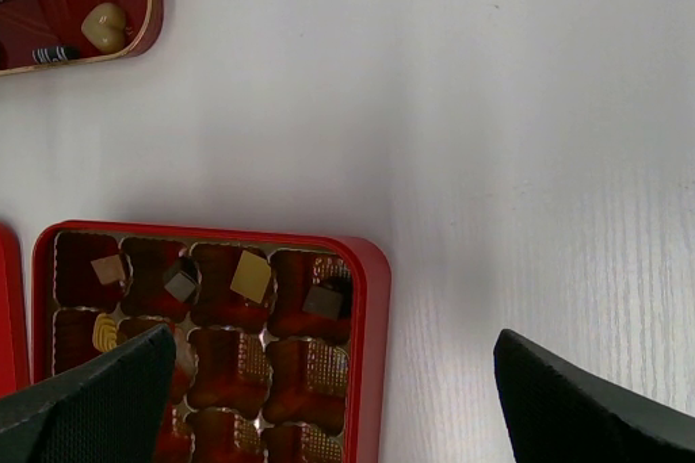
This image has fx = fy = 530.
1. what's the side-to-side gap from the fingers to the red gridded box located at (x=367, y=358)
[inches]
Right: 0.6 in
2. Measured only along the gripper's pointing direction, how far away from the fingertips is the red gridded box located at (x=367, y=358)? [inches]
1.9 in
